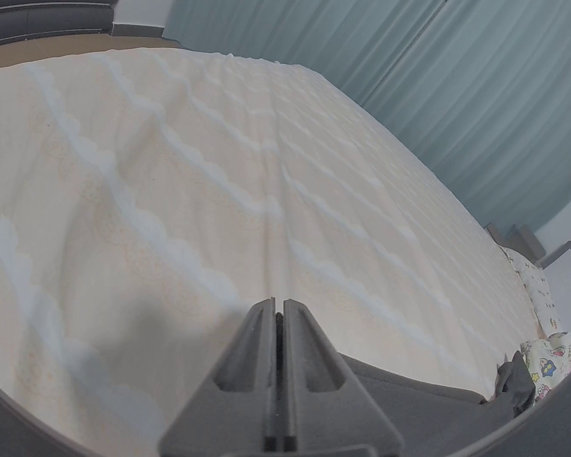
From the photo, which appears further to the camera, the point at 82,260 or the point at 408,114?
the point at 408,114

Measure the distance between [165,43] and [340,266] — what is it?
79.18 inches

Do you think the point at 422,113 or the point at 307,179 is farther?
the point at 422,113

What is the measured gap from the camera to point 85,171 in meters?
0.11

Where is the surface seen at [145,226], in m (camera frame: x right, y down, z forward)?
(-0.085, 0.001, 0.122)

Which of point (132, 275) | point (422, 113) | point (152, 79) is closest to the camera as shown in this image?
point (132, 275)

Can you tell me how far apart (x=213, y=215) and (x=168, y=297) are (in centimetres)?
6.6

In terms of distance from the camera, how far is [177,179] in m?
0.15

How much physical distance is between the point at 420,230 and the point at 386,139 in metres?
0.53

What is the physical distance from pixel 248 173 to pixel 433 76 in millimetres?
1386

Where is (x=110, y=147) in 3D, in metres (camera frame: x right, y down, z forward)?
(-0.125, -0.053, 0.125)

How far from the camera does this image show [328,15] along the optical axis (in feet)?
3.02

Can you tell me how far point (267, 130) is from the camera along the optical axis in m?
0.25

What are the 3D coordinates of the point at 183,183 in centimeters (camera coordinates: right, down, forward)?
(-7.7, -3.3, 15.6)

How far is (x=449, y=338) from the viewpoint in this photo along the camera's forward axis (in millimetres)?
223

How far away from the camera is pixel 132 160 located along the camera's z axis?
0.13 m

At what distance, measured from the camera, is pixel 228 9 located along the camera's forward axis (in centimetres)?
103.4

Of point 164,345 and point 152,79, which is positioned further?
point 152,79

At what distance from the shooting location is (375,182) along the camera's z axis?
1.167ft

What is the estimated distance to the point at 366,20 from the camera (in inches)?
34.58

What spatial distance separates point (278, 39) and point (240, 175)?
144.0 cm

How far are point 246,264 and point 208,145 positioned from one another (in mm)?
122

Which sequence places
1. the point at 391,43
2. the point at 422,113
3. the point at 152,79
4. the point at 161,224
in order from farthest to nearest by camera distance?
1. the point at 422,113
2. the point at 391,43
3. the point at 152,79
4. the point at 161,224
